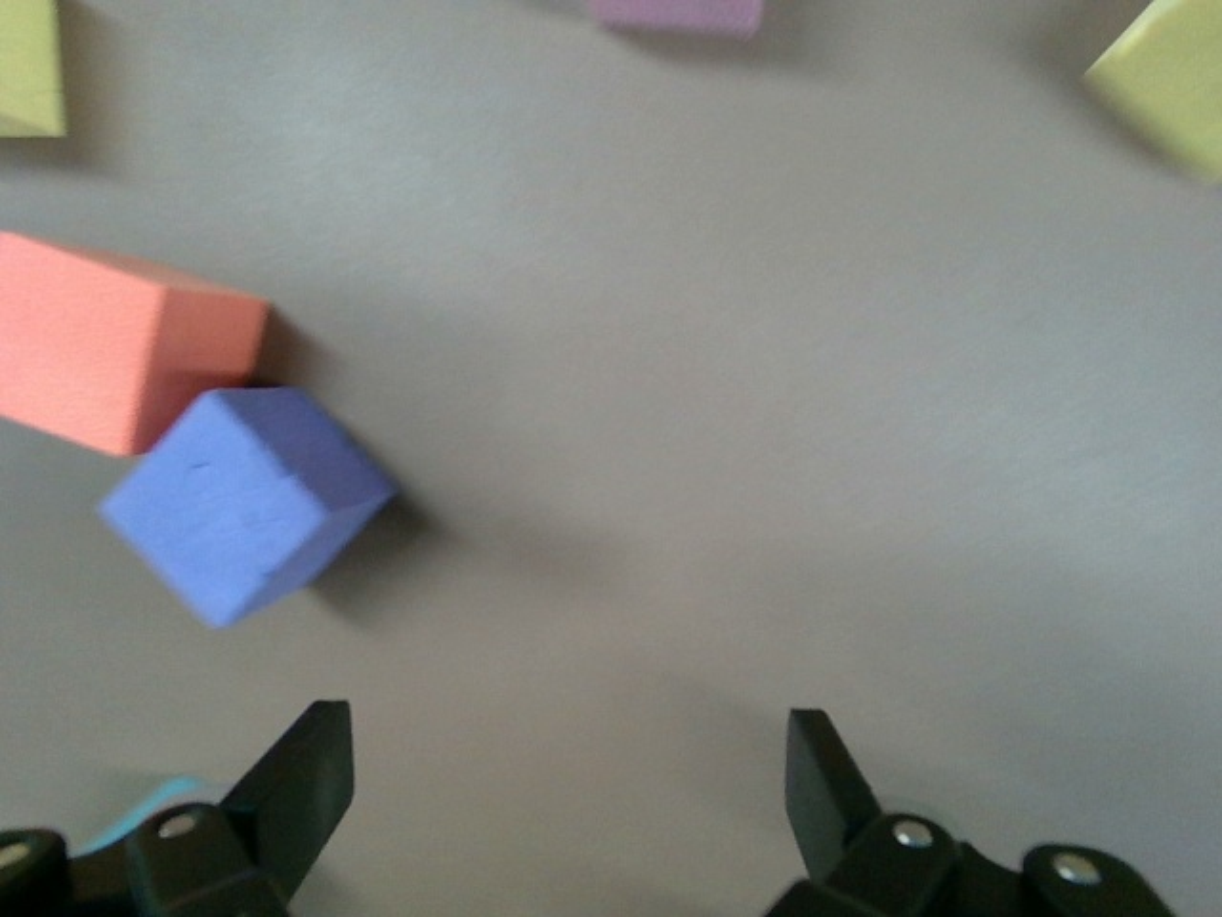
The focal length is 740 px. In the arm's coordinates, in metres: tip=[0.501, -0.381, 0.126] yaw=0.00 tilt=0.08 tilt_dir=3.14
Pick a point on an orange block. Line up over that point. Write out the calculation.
Orange block: pixel (115, 344)
Where the gripper would land: (619, 593)
Offset right in the picture ≈ -0.159 m
Offset up in the picture ≈ 0.099 m
Picture right, in the arm's axes = (cos(yaw), sin(yaw)) = (cos(0.00), sin(0.00)) = (1.000, 0.000)
Picture up, in the arm's axes = (-sin(yaw), cos(yaw)) = (0.000, 1.000)
Move = offset right * picture right + offset up * picture up = -0.159 * (1.000, 0.000) + 0.099 * (0.000, 1.000) = (-0.159, 0.099) m
New position = tip + move = (0.501, -0.381) + (-0.159, 0.099) = (0.342, -0.282) m
Length of the move = sqrt((-0.159)^2 + 0.099^2) = 0.187 m
Already lined up (within 0.02 m)? 0.187 >= 0.02, so no
